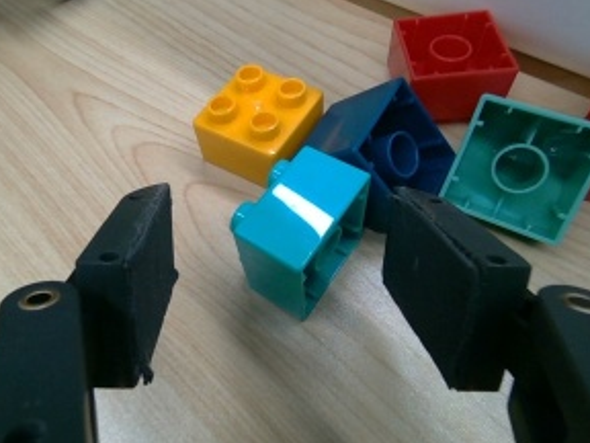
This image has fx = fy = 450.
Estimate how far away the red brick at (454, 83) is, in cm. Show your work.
Real size ≈ 3.6 cm
Endpoints: (448, 15), (458, 121)
Size in the image = √((458 − 448)² + (121 − 15)²) = 106 px
Depth = focal length × real size ÷ size in the image = 450 × 3.6 ÷ 106 = 15.3 cm
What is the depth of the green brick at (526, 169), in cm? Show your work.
Real size ≈ 3.2 cm
Endpoints: (502, 228), (552, 111)
Size in the image = √((552 − 502)² + (228 − 111)²) = 127 px
Depth = focal length × real size ÷ size in the image = 450 × 3.2 ÷ 127 = 11.3 cm
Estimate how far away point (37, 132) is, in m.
0.180
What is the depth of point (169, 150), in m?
0.164
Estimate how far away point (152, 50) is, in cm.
20.1
